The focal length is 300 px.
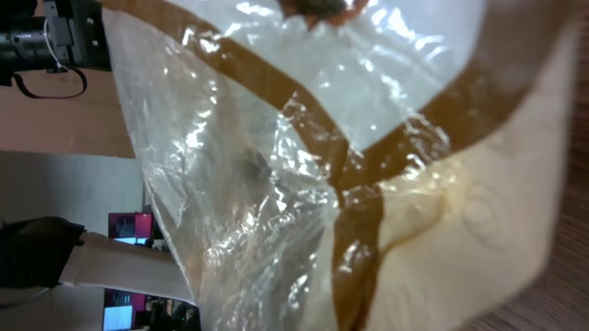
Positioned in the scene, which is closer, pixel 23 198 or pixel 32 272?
pixel 32 272

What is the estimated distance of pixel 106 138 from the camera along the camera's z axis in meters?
0.827

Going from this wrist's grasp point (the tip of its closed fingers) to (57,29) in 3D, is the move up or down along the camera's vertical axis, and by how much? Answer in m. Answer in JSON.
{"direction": "up", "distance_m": 0.169}

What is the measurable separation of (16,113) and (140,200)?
11.013 ft

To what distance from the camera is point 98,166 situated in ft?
11.842

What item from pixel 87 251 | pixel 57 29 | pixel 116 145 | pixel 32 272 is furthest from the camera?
pixel 116 145

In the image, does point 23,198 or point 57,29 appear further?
point 23,198

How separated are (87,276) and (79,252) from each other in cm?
3.2

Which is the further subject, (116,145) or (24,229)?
(116,145)

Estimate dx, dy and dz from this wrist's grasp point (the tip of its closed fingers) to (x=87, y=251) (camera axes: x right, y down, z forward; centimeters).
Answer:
(-26.1, 7.7, 28.3)

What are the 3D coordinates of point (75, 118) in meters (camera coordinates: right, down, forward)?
(-0.586, -0.125, 0.798)

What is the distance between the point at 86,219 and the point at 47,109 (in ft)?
10.990

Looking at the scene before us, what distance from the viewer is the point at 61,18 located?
29.2 cm

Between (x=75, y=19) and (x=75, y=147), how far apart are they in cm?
63.3

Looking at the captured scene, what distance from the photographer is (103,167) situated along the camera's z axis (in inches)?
143.31

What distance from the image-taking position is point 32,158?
3.272 m

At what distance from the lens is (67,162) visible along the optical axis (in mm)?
3440

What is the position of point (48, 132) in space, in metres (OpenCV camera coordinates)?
(-0.642, -0.083, 0.779)

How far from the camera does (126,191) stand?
3750 millimetres

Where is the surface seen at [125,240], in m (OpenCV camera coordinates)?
(-1.517, 0.696, 2.704)

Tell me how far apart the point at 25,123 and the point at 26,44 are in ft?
1.964

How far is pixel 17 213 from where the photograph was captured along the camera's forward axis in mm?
3170

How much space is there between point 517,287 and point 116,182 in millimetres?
4198

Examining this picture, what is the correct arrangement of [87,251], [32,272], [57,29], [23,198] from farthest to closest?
[23,198] → [87,251] → [32,272] → [57,29]

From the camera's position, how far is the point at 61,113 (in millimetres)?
787

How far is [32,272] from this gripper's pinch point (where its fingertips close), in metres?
0.395
